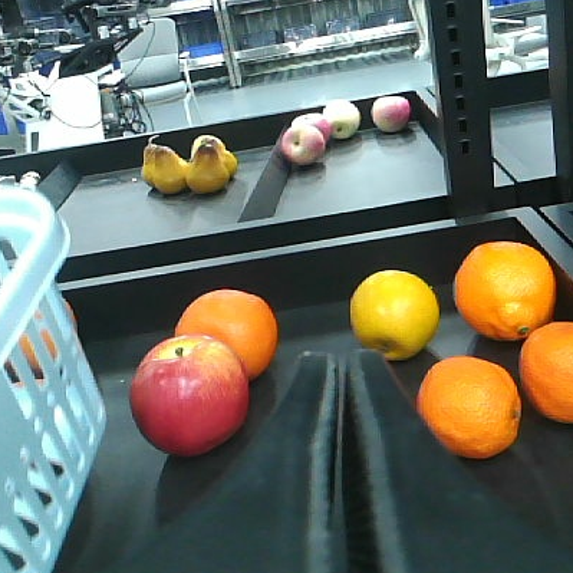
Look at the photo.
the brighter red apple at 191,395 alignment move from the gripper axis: 105 mm left, then 239 mm down.
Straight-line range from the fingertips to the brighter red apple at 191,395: 437 mm.
